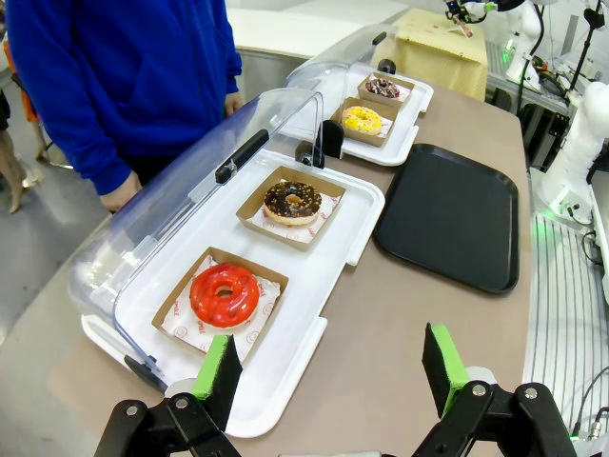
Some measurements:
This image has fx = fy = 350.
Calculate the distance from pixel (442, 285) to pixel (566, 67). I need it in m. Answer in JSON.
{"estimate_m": 1.824}
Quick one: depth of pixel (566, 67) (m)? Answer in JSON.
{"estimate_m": 1.357}
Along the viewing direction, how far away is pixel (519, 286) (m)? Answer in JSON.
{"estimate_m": 0.498}
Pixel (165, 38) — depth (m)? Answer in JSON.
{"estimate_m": 0.518}
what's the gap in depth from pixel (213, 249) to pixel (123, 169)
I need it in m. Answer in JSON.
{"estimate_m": 0.134}
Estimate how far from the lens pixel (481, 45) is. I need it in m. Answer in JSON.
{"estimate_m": 1.199}
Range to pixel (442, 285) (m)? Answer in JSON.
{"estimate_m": 0.498}
